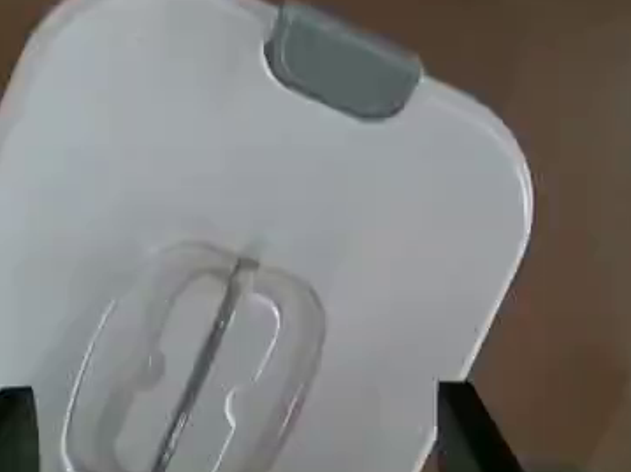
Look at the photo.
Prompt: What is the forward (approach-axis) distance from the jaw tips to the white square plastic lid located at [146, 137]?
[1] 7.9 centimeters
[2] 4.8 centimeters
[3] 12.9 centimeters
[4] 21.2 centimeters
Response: [3]

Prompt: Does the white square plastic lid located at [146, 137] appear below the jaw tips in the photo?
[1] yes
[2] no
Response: [2]

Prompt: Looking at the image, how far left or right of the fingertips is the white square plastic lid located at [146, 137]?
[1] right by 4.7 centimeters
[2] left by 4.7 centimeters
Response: [2]

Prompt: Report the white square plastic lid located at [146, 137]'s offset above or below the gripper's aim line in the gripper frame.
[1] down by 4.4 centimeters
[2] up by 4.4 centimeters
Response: [2]

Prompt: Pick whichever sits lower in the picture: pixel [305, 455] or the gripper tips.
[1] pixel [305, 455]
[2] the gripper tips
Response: [1]

